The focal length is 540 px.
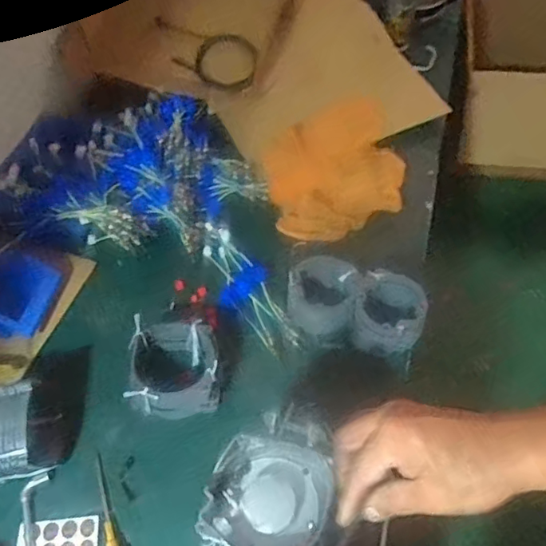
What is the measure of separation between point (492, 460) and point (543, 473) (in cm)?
3.0

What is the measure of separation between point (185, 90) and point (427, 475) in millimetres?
896

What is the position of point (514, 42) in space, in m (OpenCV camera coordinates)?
(0.941, -0.897, 2.102)

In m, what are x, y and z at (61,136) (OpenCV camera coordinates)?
(-0.388, -0.252, 0.992)

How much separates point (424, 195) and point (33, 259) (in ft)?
2.344

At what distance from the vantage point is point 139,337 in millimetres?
759

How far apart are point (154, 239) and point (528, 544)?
1.114 m

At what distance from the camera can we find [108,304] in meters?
0.875

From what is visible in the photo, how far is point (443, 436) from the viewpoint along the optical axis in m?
0.359

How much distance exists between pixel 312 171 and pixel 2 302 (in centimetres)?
56.0

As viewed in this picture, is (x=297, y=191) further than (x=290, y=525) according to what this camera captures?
Yes

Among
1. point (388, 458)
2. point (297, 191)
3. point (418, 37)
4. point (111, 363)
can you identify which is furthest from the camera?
point (418, 37)

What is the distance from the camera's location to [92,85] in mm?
1046

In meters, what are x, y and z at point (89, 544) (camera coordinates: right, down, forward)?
(-0.232, 0.342, 0.679)

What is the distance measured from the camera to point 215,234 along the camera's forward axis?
36.31 inches

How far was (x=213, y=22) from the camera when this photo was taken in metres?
1.061

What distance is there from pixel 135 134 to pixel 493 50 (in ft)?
5.978

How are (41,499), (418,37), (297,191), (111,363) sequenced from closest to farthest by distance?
(41,499) < (111,363) < (297,191) < (418,37)

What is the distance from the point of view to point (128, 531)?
688 mm

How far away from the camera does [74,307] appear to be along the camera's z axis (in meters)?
0.884

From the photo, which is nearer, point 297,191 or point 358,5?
point 297,191

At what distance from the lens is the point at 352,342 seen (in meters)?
0.806

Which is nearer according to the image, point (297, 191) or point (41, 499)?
point (41, 499)
